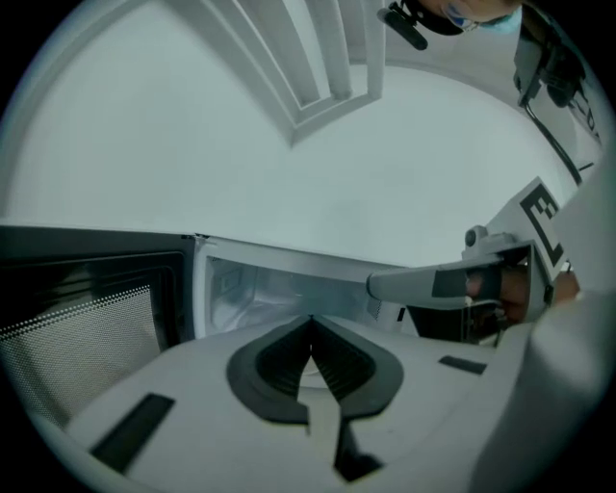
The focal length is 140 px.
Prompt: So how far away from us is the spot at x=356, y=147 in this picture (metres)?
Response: 0.709

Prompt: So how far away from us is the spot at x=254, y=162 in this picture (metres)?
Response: 0.558

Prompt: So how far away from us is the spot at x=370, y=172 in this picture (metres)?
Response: 0.691

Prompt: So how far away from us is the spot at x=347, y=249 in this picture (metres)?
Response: 0.708

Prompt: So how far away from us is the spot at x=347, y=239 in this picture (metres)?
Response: 0.710

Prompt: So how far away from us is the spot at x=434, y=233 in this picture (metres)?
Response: 0.606

